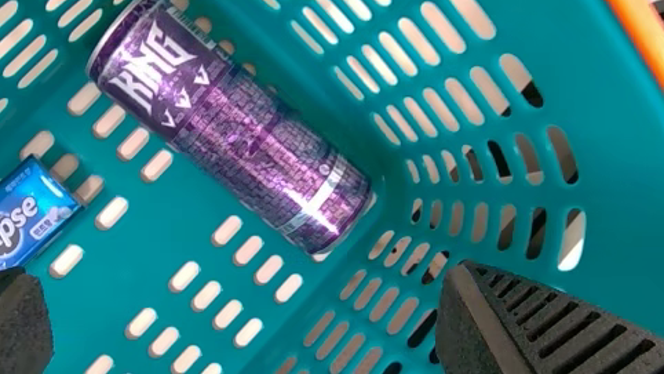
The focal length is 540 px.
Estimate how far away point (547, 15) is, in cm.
18.3
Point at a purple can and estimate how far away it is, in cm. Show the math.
Location: (233, 129)
Edges: (112, 25), (345, 234)
Size in pixels = sqrt((345 - 112)^2 + (234 - 25)^2) = 313 px
Actual size: about 15.2 cm
Distance = focal length * actual size / size in pixels = 540 * 15.2 / 313 = 26.2 cm
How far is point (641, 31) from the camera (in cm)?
16.6
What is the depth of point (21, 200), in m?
0.273
